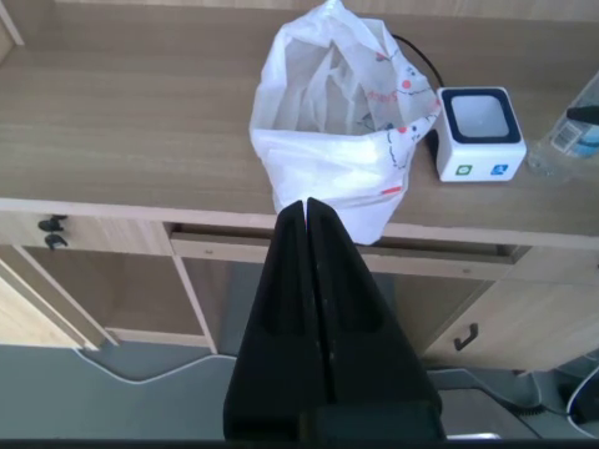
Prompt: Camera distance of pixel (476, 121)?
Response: The depth is 46.1 cm.

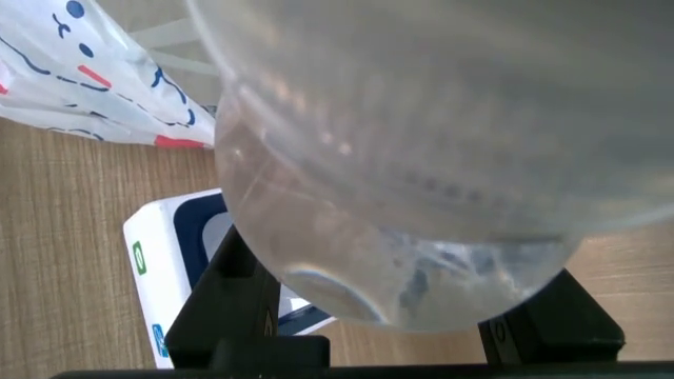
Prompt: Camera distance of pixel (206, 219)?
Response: The depth is 18.2 cm.

